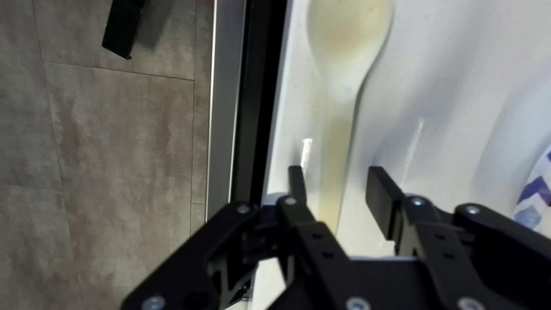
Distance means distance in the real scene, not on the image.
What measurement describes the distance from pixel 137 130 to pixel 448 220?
1120 mm

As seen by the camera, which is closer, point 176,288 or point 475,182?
point 176,288

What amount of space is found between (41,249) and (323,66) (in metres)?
1.573

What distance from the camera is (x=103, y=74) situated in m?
1.010

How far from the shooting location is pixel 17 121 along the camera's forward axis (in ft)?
3.499

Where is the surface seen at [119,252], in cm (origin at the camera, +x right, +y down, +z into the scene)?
(-65.8, 39.8, 130.7)

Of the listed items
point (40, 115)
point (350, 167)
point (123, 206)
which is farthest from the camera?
point (123, 206)

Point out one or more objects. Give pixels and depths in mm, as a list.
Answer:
- pale plastic spoon (347, 36): 141 mm

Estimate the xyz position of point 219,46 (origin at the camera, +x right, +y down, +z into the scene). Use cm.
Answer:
(-3.5, -6.7, 19.2)

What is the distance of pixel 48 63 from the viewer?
3.253 feet

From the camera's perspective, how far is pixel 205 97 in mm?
1051

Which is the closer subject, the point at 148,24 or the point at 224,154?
the point at 224,154

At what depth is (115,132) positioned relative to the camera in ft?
3.587

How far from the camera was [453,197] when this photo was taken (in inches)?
7.03

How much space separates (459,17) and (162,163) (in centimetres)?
112.8

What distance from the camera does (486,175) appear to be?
0.173 meters

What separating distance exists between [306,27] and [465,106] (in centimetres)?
8.8

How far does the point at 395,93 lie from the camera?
15.3cm
